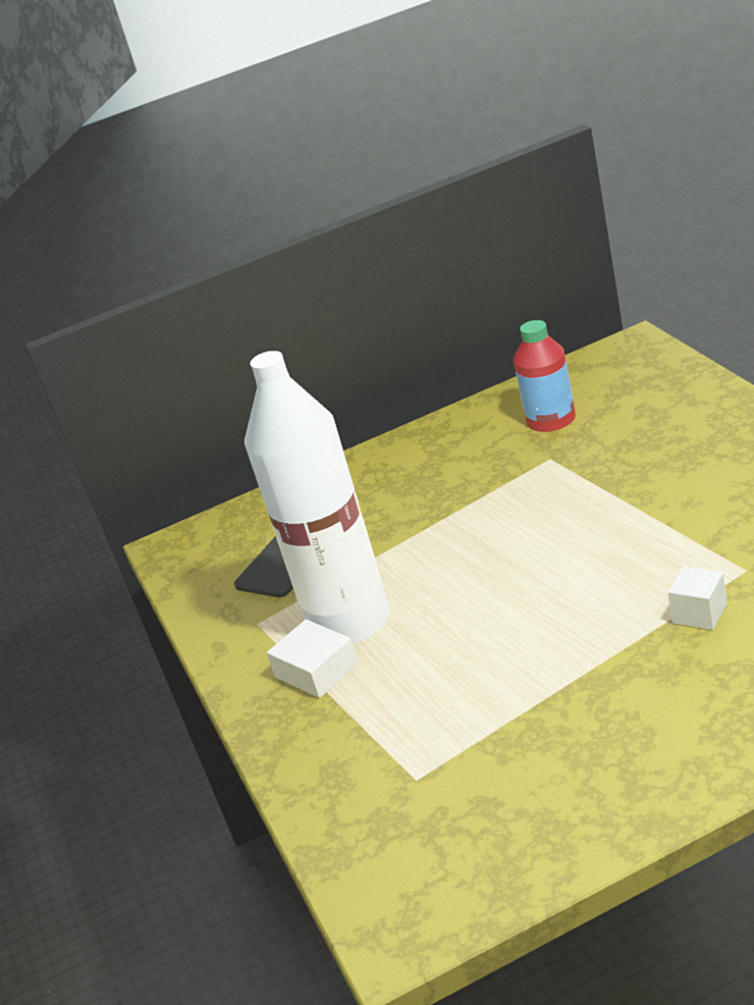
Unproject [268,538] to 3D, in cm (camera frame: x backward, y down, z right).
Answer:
(-162.7, 4.1, -12.5)

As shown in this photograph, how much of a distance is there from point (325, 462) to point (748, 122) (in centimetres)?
299.6

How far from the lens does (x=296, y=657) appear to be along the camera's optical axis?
1.377 m

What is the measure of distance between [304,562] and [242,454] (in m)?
0.452

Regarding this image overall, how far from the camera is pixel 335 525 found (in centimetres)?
135.6

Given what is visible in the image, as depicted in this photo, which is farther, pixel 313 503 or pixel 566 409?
pixel 566 409

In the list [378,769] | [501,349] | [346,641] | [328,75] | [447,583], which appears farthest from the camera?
[328,75]

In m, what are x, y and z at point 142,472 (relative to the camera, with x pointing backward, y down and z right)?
(-1.755, -0.037, -0.292)

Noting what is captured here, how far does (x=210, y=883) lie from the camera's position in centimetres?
203.5

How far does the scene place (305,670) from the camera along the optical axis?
1.357m

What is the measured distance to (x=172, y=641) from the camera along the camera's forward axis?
4.949 ft

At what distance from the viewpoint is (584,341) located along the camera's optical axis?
1.930 metres

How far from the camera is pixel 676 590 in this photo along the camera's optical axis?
1314 mm

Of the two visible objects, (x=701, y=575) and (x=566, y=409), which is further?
(x=566, y=409)

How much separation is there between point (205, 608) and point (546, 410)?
0.462 metres

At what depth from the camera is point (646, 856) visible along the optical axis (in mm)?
1117

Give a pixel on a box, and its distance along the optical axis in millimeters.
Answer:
(312, 658), 1369 millimeters

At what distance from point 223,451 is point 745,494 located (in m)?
0.661
